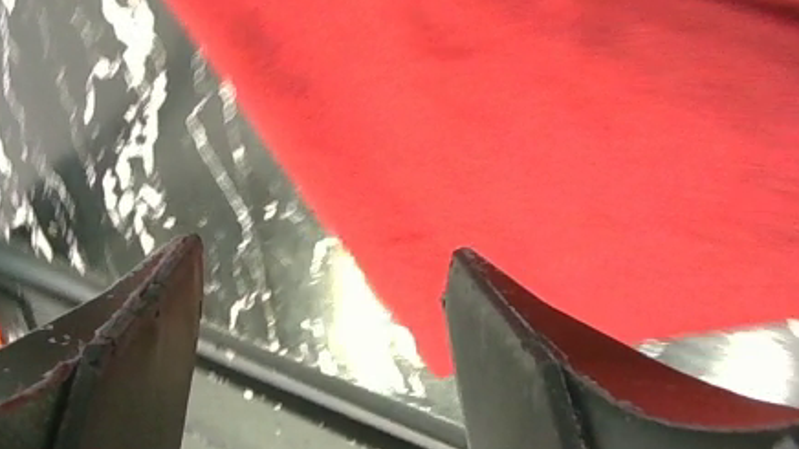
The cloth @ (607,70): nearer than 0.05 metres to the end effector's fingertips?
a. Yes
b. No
b. No
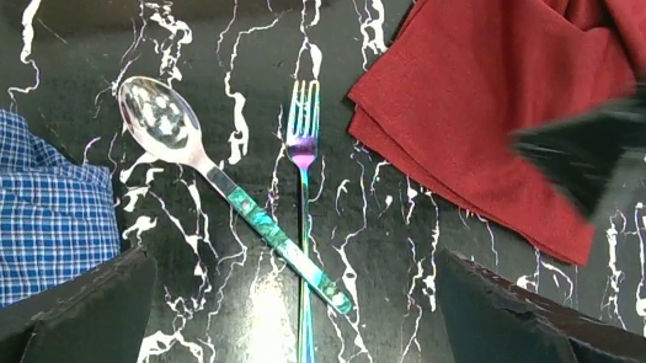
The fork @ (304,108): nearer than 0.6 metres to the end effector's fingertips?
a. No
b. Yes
b. Yes
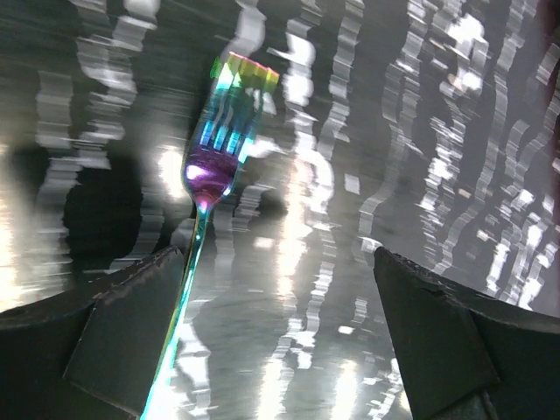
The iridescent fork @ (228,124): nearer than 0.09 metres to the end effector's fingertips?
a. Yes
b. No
a. Yes
